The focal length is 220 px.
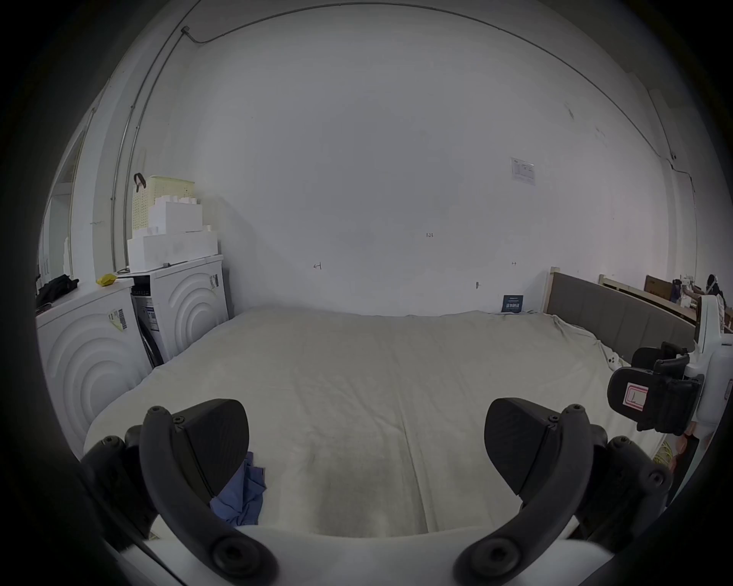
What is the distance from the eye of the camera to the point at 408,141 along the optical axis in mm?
1054

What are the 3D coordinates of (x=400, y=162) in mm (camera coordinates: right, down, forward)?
(194, -753, 1091)

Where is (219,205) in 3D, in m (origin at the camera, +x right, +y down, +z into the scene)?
(-0.982, -0.589, 1.153)

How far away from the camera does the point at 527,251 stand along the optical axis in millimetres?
1194

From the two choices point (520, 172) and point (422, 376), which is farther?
point (520, 172)

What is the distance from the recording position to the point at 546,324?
97.2 cm

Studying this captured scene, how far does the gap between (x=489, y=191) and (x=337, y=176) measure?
0.927 m

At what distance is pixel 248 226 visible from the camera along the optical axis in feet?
3.923

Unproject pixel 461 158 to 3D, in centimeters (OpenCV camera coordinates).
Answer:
(57.1, -82.1, 106.6)

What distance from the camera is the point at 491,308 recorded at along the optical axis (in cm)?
129.5

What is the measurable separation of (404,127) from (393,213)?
0.557 m

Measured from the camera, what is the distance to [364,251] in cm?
122.6

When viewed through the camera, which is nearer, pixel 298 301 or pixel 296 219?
pixel 296 219

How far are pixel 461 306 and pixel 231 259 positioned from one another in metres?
1.529

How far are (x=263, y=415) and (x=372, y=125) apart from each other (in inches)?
57.33

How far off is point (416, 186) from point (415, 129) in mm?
378

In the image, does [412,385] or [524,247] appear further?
[524,247]

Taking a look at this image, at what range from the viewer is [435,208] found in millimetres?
1155

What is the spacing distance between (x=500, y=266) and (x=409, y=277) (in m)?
0.618

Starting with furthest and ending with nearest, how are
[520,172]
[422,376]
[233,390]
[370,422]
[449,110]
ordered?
[520,172], [449,110], [422,376], [233,390], [370,422]

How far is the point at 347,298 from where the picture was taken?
1.293 meters

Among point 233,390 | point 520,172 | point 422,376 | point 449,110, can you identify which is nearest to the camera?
point 233,390

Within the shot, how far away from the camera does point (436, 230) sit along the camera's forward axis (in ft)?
3.891
